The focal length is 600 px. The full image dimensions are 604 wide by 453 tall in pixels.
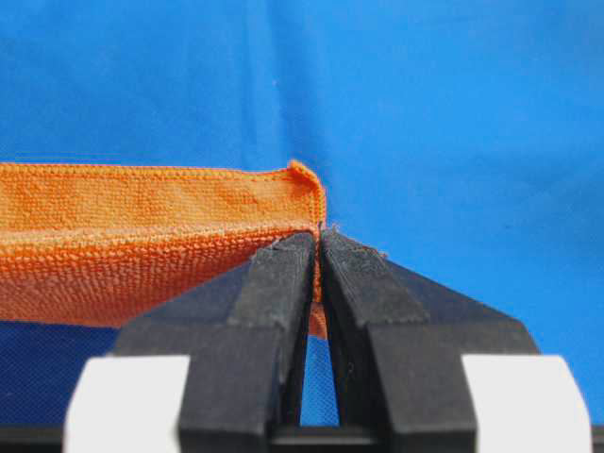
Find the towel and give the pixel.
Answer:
[142,237]

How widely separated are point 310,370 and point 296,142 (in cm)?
10.8

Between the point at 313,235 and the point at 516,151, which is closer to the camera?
the point at 313,235

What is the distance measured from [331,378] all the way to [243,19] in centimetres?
19.3

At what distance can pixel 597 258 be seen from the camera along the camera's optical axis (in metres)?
0.270

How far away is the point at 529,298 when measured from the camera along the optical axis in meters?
0.258

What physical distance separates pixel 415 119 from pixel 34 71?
0.618ft

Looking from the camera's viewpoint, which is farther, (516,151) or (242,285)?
(516,151)

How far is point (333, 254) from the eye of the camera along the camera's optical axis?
0.136m

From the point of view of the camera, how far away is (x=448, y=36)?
0.325 metres

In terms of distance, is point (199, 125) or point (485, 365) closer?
point (485, 365)

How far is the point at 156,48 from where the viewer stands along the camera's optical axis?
30.5cm

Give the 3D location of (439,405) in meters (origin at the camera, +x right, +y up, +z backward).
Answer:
(0.019, -0.024, -0.078)

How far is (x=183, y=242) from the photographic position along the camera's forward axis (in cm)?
15.0

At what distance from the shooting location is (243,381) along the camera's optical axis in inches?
3.34

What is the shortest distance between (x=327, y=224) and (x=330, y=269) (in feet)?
0.438

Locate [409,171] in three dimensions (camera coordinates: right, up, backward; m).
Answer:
(0.055, 0.024, -0.282)

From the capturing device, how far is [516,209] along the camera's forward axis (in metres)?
0.278
